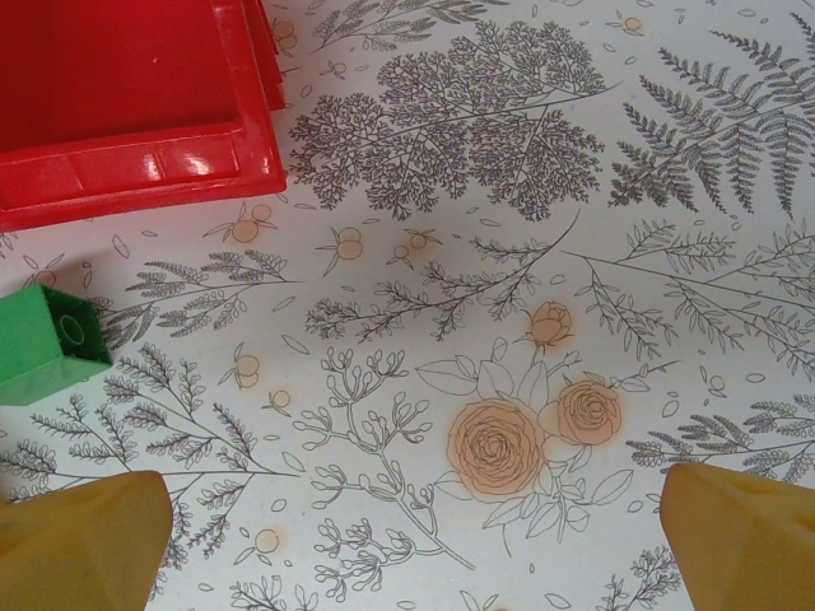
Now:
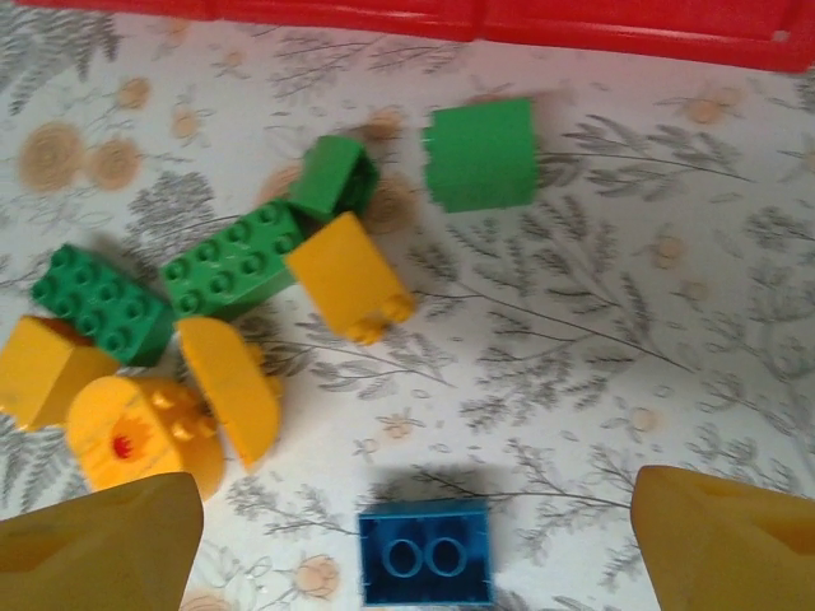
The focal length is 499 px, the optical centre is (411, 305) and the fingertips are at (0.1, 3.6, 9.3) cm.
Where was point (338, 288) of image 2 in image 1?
out of view
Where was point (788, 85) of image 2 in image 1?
[309, 190]
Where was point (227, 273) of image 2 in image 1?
out of view
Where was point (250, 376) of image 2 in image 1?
out of view
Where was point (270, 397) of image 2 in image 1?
out of view
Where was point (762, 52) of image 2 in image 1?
[254, 182]
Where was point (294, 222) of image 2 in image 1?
out of view
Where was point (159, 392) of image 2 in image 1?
out of view
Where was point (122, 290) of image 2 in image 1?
out of view
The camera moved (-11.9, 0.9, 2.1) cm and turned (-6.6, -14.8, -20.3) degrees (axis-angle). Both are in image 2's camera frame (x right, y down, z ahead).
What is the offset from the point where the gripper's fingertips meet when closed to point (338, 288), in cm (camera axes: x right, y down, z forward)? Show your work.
Match in image 1: out of view, so can't triangulate
Depth by eye ≈ 18.9 cm
Right of the camera = (x − centre x) × depth / focal length = (338 − 411) × 18.9 / 499 = -2.8 cm
Down from the camera = (y − centre y) × depth / focal length = (288 − 305) × 18.9 / 499 = -0.6 cm
From the fingertips = (right, down, depth) − fingertips = (-2.8, -0.6, 18.9) − (0.1, 3.6, 9.3) = (-2.9, -4.2, 9.6) cm
Between the fingers? no
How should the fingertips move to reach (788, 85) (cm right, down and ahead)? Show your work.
Match in image 1: (309, 190)
Lens distortion: small
Corrected for the turn = (309, 190) rotated by (6.6, 14.8, 20.3) degrees = (493, 123)
Shift in x = 493 − 788 = -295 px
Pixels from centre = 493 − 411 = 82 px
Depth = (focal length × move right − pixels from centre × move ahead) / shift = (499 × (-11.9) − 82 × 2.1) / (-295) = (-5938.1 − 172.2) / (-295) = -6110.3 / (-295) = 20.7 cm
Right of the camera ≈ 15.9 cm
Down from the camera ≈ -9.2 cm
From the fingertips = (right, down, depth) − fingertips = (15.9, -9.2, 20.7) − (0.1, 3.6, 9.3) = (15.8, -12.8, 11.4) cm
Between the fingers? no
